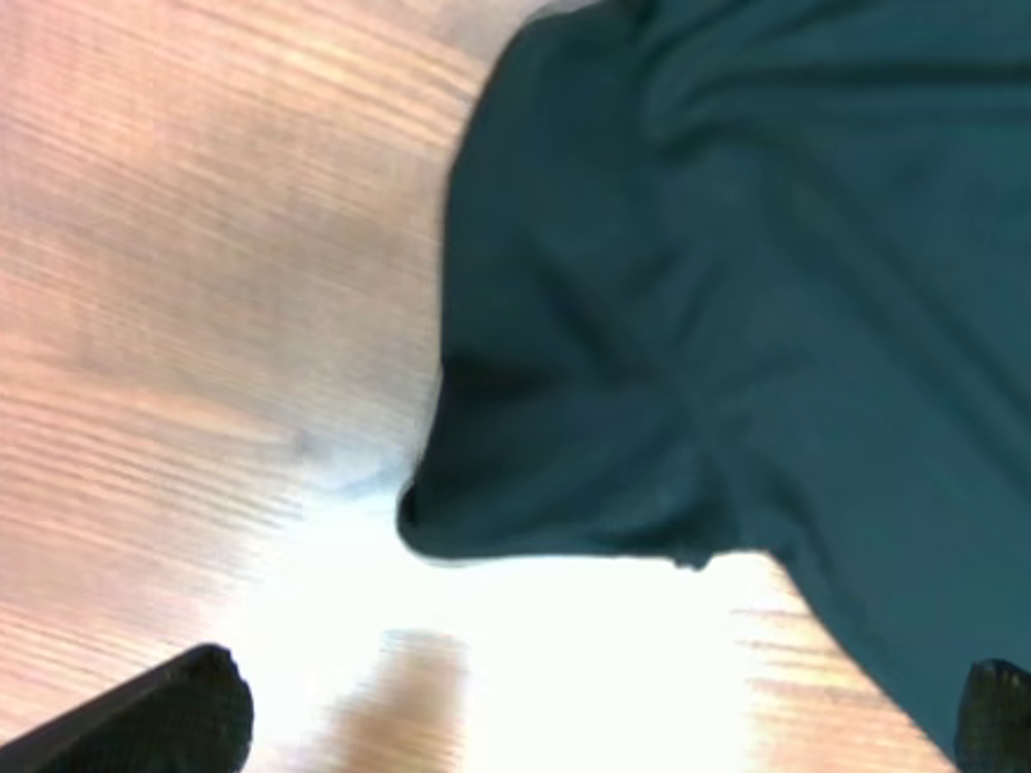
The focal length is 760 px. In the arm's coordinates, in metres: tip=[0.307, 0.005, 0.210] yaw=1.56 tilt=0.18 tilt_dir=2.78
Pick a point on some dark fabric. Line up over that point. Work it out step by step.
Dark fabric: pixel (892, 324)
Spot straight below the gripper: (569, 349)
Offset right in the image ≈ 0.133 m
Offset up in the image ≈ 0.009 m
Image right, in the arm's axes = (cos(yaw), sin(yaw)) = (cos(1.56), sin(1.56)) = (0.011, 1.000)
Image up, in the arm's axes = (-sin(yaw), cos(yaw)) = (-1.000, 0.011)
Move = offset right · image right + offset up · image up = 0.133 · (0.011, 1.000) + 0.009 · (-1.000, 0.011) = (-0.008, 0.133) m
New position = tip + move = (0.307, 0.005) + (-0.008, 0.133) = (0.299, 0.138) m
Length of the move = √((-0.008)² + 0.133²) = 0.133 m
Lined up already (within 0.02 m)? 0.133 ≥ 0.02, so no
